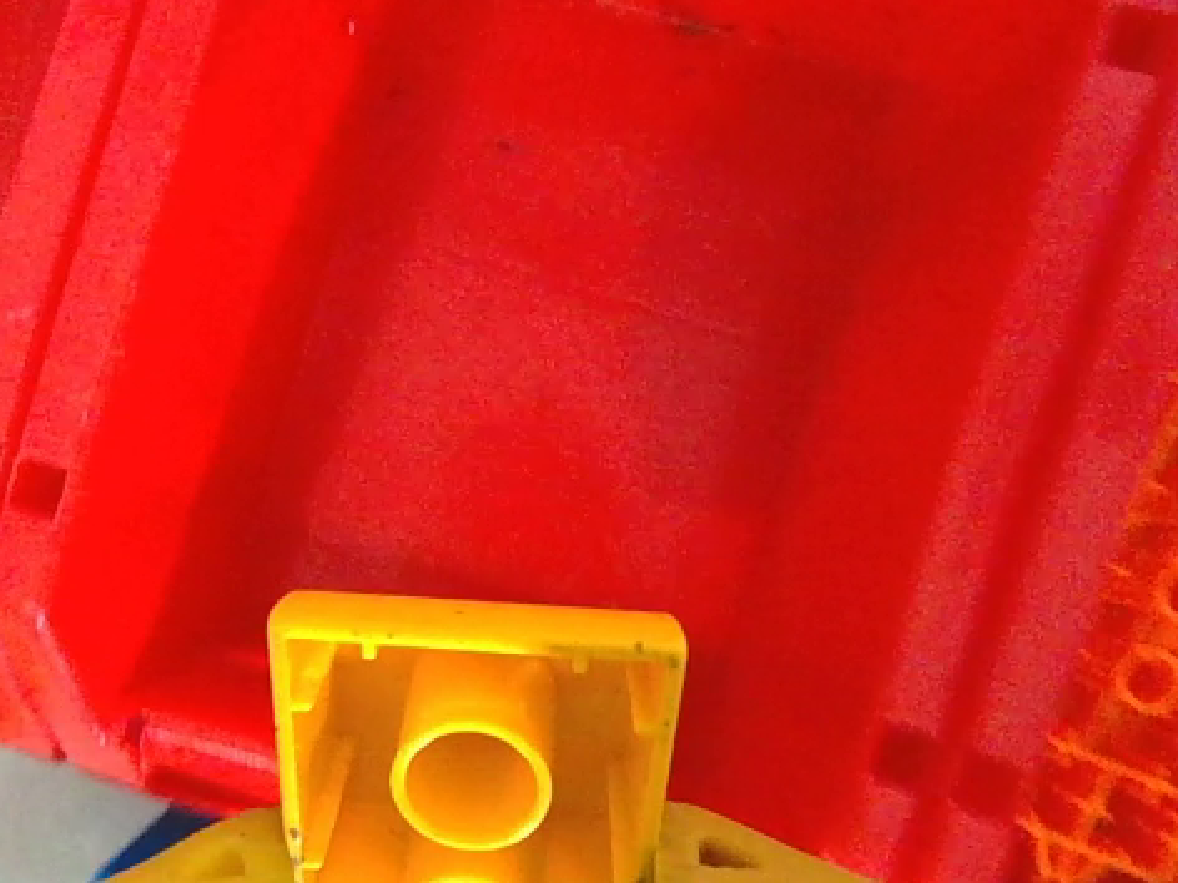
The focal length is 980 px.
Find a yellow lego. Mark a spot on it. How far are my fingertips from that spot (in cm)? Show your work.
Where the fingertips would meet: pixel (473, 871), depth ≈ 9.3 cm
Yellow lego: pixel (477, 747), depth ≈ 7.8 cm
Forward = object depth - fingertip depth = 7.8 - 9.3 = -1.5 cm
Right of the fingertips ≈ 0.0 cm
Down from the fingertips ≈ -1.6 cm
Distance = sqrt(forward^2 + right^2 + down^2) = sqrt((-1.5)^2 + 0.0^2 + (-1.6)^2) = 2.2 cm
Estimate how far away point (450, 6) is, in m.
0.189
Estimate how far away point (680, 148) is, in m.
0.191
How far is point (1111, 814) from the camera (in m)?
0.168
